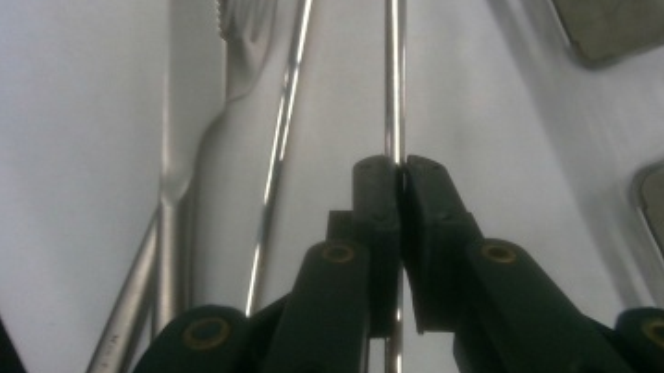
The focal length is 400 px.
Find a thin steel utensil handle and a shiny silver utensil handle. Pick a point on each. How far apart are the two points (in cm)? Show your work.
Thin steel utensil handle: at (280, 161), depth ≈ 15.6 cm
Shiny silver utensil handle: at (111, 359), depth ≈ 14.7 cm
Offset across the image ≈ 9.5 cm
Depth offset = 15.6 - 14.7 = 0.9 cm
Total distance = sqrt(offset across the image^2 + depth offset^2) = sqrt(9.5^2 + 0.9^2) = 9.5 cm
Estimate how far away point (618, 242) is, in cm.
16.4
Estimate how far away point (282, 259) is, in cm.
15.6
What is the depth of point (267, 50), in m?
0.156
